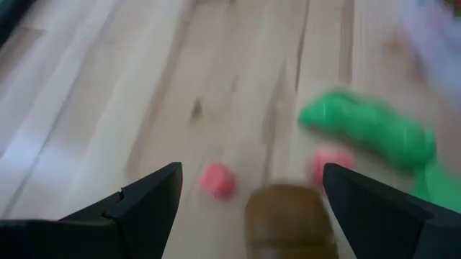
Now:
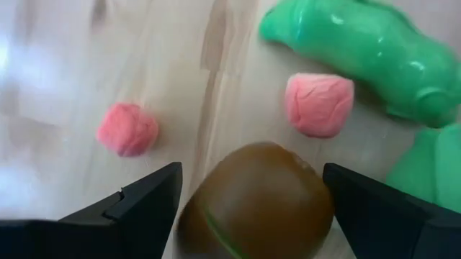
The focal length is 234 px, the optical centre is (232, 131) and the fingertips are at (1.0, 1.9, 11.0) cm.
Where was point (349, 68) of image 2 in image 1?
[359, 139]
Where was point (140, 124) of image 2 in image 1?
[228, 176]
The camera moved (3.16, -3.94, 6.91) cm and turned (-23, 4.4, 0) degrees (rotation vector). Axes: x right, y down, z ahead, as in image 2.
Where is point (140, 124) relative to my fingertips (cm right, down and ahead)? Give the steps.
Same point in image 1: (228, 176)
Lens distortion: small
Corrected for the turn = (228, 176) rotated by (23, -4.4, 0) degrees = (210, 81)
Disparity in x = 210 - 140 = 70 px
Pixels from centre = 210 - 232 = -22 px
Depth = (focal length * move right - pixels from centre * move ahead) / disparity = (234 * 3.16 - (-22) * 6.91) / 70 = (739.44 - (-152.02)) / 70 = 891.46 / 70 = 12.7 cm
Right of the camera = (x - centre x) * depth / focal length = (140 - 232) * 12.7 / 234 = -5.0 cm
Down from the camera = (y - centre y) * depth / focal length = (124 - 131) * 12.7 / 234 = -0.4 cm
Offset = (right, down, depth) - fingertips = (-5.0, -0.4, 12.7) - (1.0, 1.9, 11.0) = (-6.0, -2.3, 1.7) cm
Between the fingers? no
